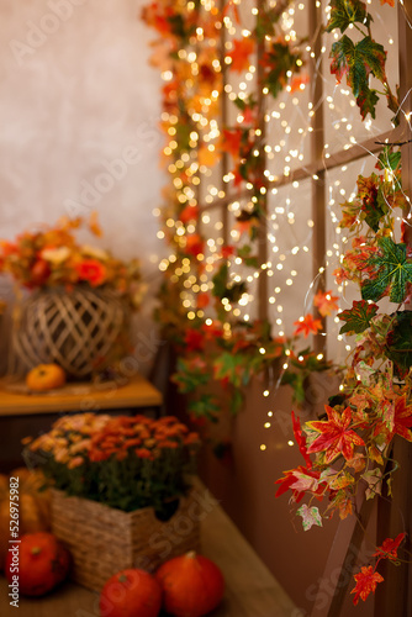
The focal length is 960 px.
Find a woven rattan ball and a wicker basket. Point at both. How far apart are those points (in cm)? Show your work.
Woven rattan ball: pixel (69, 328), depth: about 226.3 cm
Wicker basket: pixel (120, 536), depth: about 178.2 cm
Difference in the image plane: about 40.9 cm
Depth difference = 226.3 - 178.2 = 48.1 cm
Straight-line distance = sqrt(difference in the image plane^2 + depth difference^2) = sqrt(40.9^2 + 48.1^2) = 63.1 cm
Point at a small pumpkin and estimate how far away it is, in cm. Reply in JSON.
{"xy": [37, 563], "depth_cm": 179.1}
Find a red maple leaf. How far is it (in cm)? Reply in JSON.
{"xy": [334, 436], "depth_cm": 134.9}
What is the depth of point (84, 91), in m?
2.546
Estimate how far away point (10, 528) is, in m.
1.892
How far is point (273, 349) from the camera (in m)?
1.804
